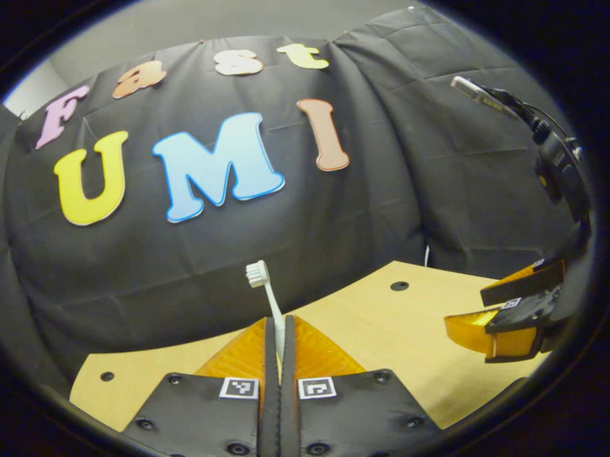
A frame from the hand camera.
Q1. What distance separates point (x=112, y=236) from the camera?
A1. about 452 millimetres

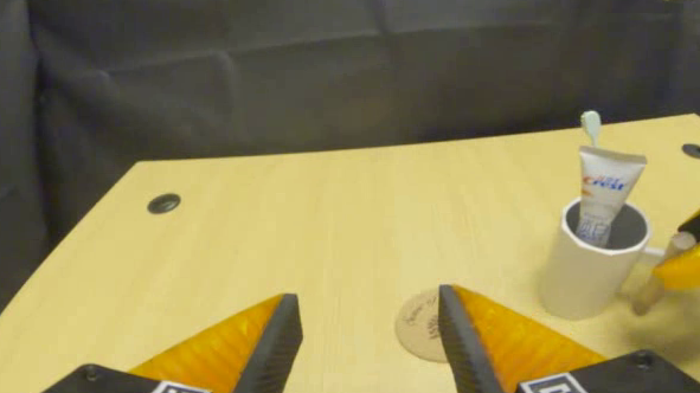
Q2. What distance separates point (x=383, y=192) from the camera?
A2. about 513 millimetres

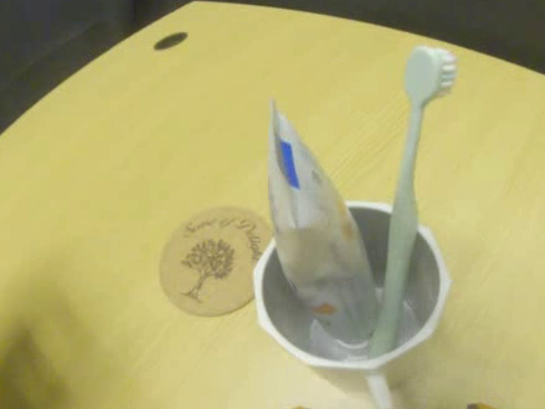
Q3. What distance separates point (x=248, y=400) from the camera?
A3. about 213 millimetres

